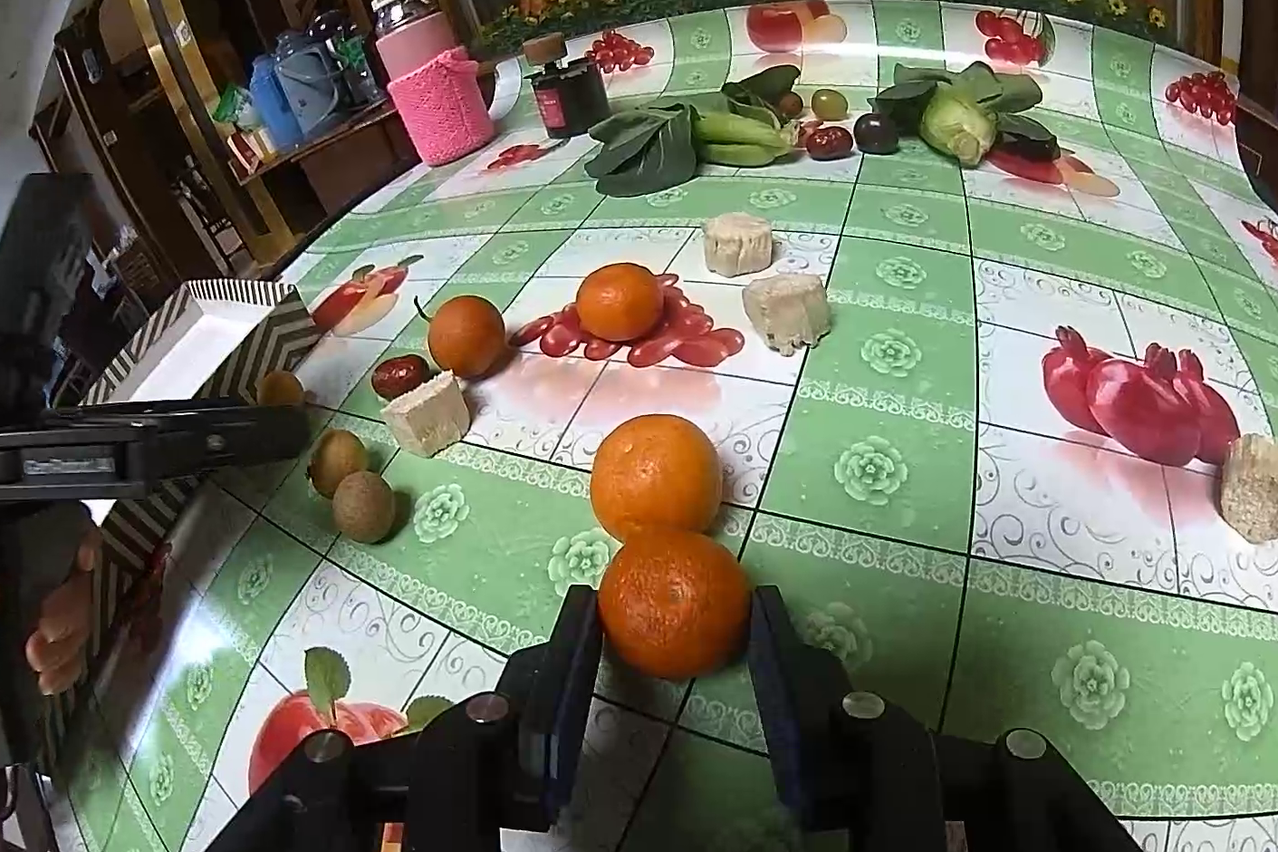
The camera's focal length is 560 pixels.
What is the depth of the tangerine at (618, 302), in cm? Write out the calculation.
Actual size ~ 3.2 cm
Edge pixels: (575, 302), (663, 302)
Apparent size = 663 - 575 = 88 px
Depth = focal length * actual size / apparent size = 560 * 3.2 / 88 = 20.4 cm
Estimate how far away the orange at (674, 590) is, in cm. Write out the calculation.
Actual size ~ 3.1 cm
Edge pixels: (663, 677), (682, 531)
Apparent size = sqrt((682 - 663)**2 + (677 - 531)**2) = 147 px
Depth = focal length * actual size / apparent size = 560 * 3.1 / 147 = 11.8 cm
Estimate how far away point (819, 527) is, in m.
0.14
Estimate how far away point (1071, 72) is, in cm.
28.7
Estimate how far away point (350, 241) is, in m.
0.37
